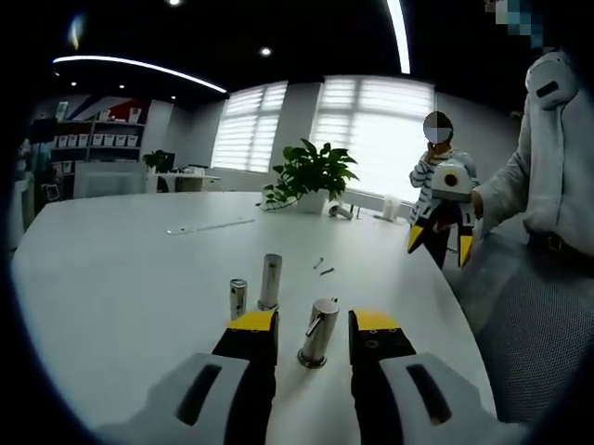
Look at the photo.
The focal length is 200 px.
The range from the camera to the thin cotter pin at (x=313, y=324) is 0.12 m.
The spot at (x=469, y=273) appears at a camera distance of 0.32 m.
The distance from the camera to the spot at (x=363, y=197) is 2.51 m.
Comparing the spot at (x=427, y=338) and the spot at (x=211, y=122), the smaller distance from the camera belongs to the spot at (x=427, y=338).
Measured from the camera, the spot at (x=381, y=80) is 2.15 m away.
Between the spot at (x=272, y=224) and the spot at (x=366, y=177), the one lying at greater depth is the spot at (x=366, y=177).
